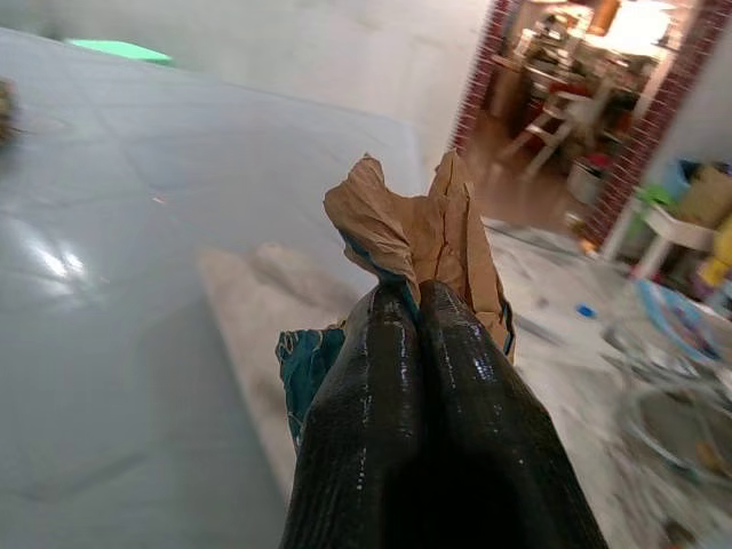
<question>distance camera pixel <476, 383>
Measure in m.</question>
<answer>0.063</answer>
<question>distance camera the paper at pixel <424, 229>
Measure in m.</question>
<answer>0.123</answer>
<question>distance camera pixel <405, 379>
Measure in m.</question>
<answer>0.064</answer>
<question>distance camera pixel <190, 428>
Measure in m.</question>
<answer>0.190</answer>
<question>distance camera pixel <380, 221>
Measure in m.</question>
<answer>0.105</answer>
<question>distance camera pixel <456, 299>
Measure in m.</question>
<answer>0.096</answer>
